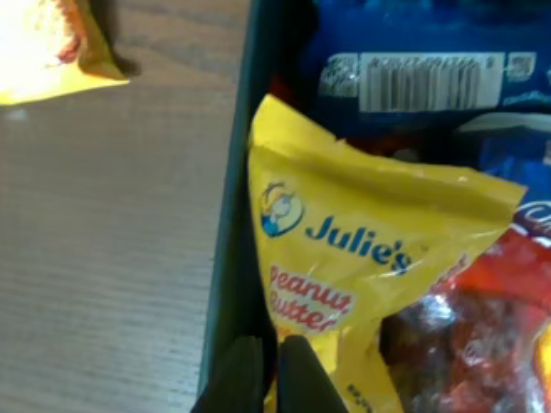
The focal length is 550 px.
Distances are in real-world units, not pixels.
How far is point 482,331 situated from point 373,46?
8.5 cm

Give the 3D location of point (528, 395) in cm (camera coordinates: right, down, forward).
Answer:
(7.1, 5.3, 15.7)

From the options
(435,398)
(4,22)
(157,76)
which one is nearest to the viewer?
(435,398)

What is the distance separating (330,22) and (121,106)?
0.106 meters

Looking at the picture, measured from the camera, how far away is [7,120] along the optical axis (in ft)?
0.744

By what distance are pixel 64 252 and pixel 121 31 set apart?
9.4 centimetres

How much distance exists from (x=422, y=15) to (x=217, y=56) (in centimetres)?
9.3

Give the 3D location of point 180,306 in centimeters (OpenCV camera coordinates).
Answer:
(-3.8, 3.9, 21.8)

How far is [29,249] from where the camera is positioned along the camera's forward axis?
0.750 feet

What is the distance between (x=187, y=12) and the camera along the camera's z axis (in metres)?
0.211

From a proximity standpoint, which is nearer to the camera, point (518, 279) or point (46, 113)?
point (518, 279)

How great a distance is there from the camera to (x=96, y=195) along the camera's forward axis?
222 mm

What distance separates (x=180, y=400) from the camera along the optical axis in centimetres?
22.1

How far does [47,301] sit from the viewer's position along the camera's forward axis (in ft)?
0.749

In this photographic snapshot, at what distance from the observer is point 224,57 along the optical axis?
20.9 centimetres

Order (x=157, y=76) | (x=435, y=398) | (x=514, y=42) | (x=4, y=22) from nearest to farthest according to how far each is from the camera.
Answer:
(x=514, y=42)
(x=435, y=398)
(x=4, y=22)
(x=157, y=76)

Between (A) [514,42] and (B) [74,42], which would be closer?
(A) [514,42]

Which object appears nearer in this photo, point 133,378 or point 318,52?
point 318,52

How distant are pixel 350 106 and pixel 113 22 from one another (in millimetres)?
120

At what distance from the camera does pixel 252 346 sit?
90 mm

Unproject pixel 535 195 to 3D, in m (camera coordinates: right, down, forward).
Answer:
(0.067, -0.003, 0.142)

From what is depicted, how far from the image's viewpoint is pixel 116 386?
8.87 inches

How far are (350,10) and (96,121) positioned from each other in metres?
0.122
